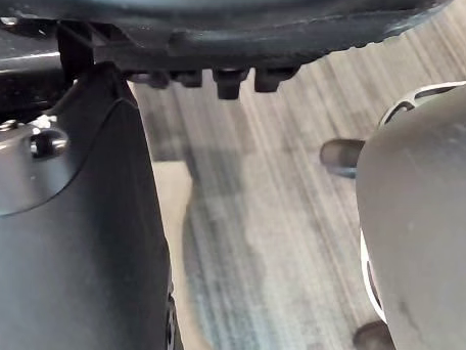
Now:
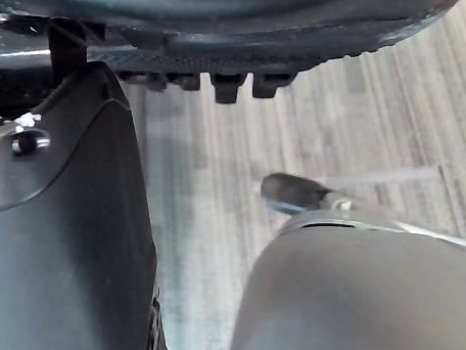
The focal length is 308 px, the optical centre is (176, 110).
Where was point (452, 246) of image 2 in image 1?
out of view
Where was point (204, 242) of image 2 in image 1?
[273, 223]
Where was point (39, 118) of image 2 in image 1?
moved
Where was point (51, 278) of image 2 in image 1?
moved
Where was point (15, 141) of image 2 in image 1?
moved
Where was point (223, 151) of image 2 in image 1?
[271, 128]
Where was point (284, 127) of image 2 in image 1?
[328, 89]
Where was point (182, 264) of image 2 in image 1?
[255, 252]
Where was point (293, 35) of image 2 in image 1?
on the gripper
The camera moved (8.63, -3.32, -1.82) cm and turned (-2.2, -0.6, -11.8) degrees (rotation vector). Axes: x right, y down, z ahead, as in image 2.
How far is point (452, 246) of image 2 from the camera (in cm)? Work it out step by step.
In image 1: out of view, so can't triangulate
Estimated depth: about 15.0 cm
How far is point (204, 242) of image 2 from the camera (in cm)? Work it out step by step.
In image 1: (273, 223)
Lens distortion: small
Without the rotation = (273, 223) rotated by (2.2, 0.6, 11.8) degrees = (251, 228)
Parallax in x = 251 - 204 = 47 px
Pixels from centre = 251 - 176 = 75 px
Depth = (focal length * move right - pixels from centre * move ahead) / parallax = (308 * 8.63 - 75 * (-1.82)) / 47 = (2658.04 - (-136.5)) / 47 = 2794.54 / 47 = 59.5 cm
